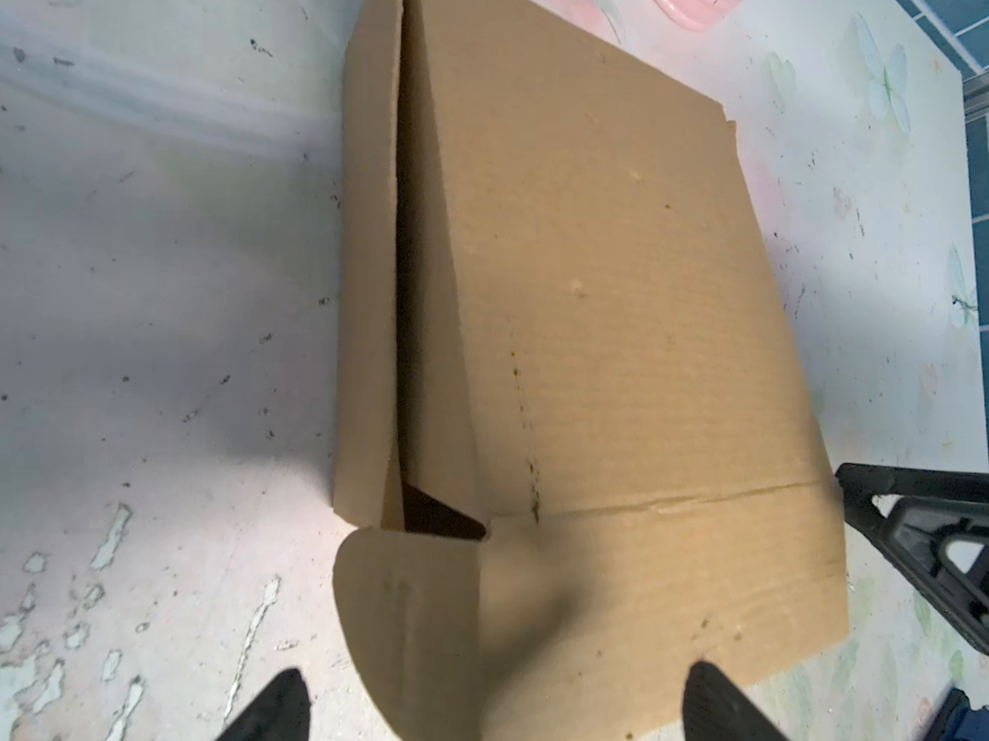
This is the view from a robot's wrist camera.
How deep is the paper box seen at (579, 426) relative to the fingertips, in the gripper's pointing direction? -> around 4.8 cm
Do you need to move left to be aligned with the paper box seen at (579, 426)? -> nope
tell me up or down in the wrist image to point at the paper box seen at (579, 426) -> up
